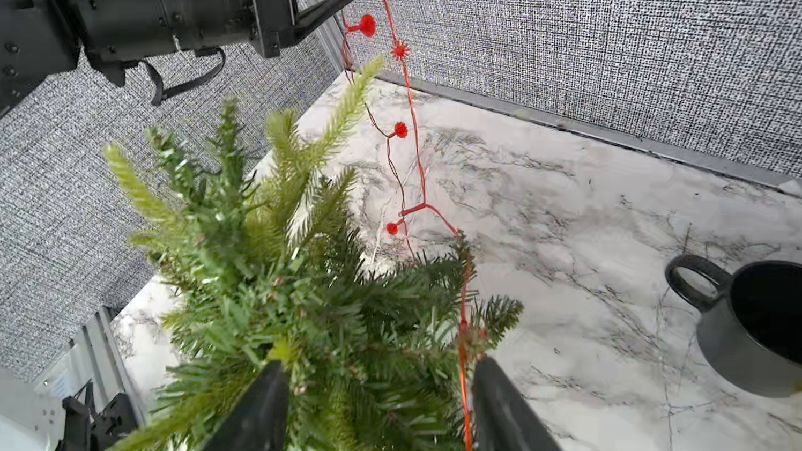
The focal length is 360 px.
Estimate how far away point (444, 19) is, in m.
0.616
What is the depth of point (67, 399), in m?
0.478
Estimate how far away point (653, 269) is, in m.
0.417
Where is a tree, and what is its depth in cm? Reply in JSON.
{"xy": [254, 246], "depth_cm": 18.4}
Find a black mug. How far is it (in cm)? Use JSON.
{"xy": [787, 331], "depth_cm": 32.2}
